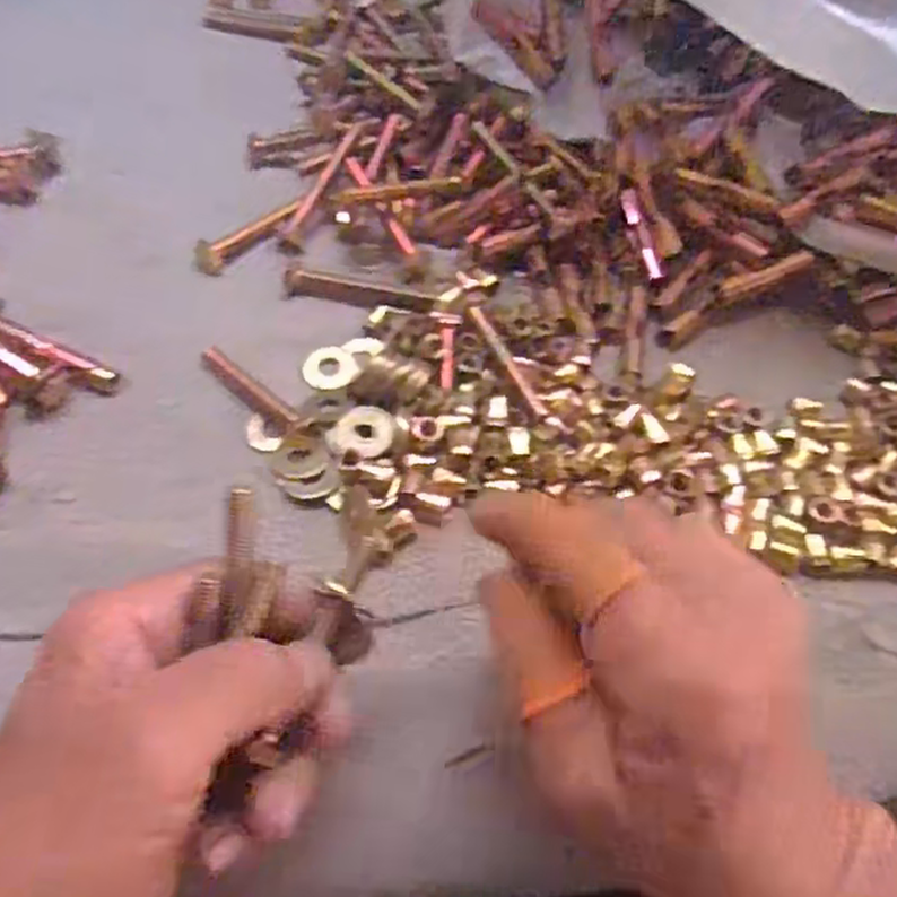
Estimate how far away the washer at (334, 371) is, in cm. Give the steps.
Endpoints: (300, 369), (361, 369)
Actual span ≈ 2.4 cm
Span in pixels = 361 − 300 = 61 px
Focal length ≈ 880 px
Distance from the camera = focal length × actual span ÷ span in pixels = 880 × 2.4 ÷ 61 = 34.6 cm
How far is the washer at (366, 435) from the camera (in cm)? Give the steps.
Endpoints: (327, 432), (396, 432)
Actual span ≈ 2.5 cm
Span in pixels = 396 − 327 = 69 px
Distance from the camera = focal length × actual span ÷ span in pixels = 880 × 2.5 ÷ 69 = 31.9 cm
